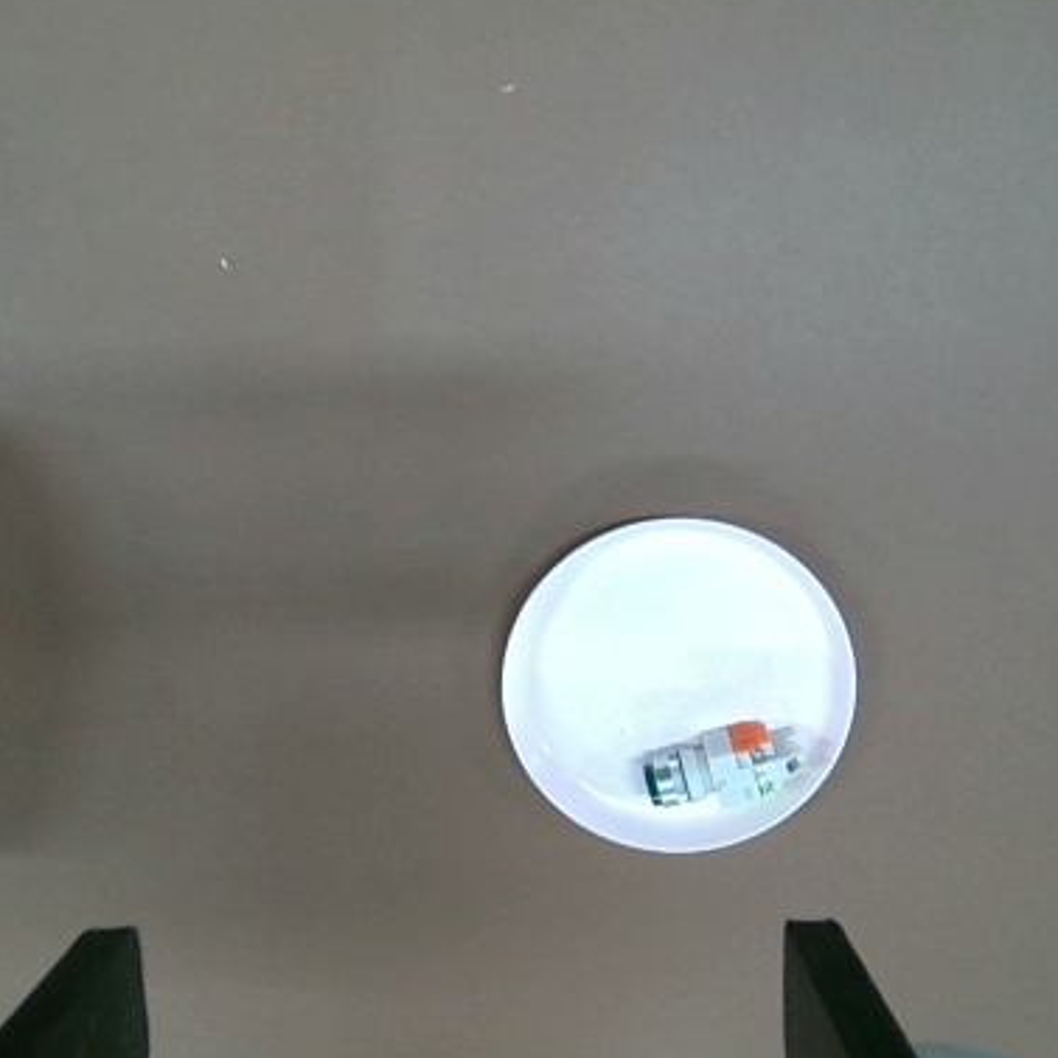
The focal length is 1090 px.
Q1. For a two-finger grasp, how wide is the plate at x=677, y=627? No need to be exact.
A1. Best guess: 7in.

